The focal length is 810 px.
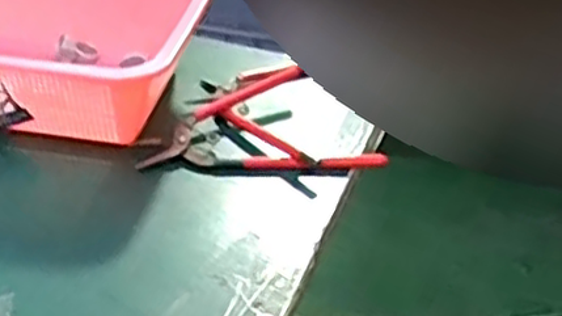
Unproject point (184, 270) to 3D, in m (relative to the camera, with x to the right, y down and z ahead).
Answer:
(-0.056, 0.066, 0.466)

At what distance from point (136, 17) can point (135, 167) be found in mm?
154

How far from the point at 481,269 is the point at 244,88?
45.89 inches

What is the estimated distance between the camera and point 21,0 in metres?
0.65

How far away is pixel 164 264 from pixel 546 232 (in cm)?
143.2

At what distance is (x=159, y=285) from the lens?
455 millimetres

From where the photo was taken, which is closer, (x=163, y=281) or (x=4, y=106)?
(x=163, y=281)

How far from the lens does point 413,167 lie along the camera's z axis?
5.315 ft

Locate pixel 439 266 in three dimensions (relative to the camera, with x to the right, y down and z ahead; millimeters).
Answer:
(321, 222, 1668)

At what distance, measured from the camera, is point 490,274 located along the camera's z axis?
167.3 cm

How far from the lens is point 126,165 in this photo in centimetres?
54.6

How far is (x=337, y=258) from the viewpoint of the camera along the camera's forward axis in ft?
5.45

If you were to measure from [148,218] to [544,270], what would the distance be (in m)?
1.31

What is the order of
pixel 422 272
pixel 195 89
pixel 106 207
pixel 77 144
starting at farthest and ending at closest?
pixel 422 272
pixel 195 89
pixel 77 144
pixel 106 207

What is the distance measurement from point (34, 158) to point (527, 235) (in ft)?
4.51

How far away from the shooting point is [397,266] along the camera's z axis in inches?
65.36

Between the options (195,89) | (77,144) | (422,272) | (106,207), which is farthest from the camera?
(422,272)

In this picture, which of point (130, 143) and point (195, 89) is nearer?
point (130, 143)

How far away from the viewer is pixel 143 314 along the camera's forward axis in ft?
1.41

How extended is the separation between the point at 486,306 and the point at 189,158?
4.179 feet

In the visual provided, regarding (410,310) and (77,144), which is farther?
(410,310)

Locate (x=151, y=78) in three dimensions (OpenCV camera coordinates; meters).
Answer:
(-0.083, -0.051, 0.512)

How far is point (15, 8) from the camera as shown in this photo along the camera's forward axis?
0.66m
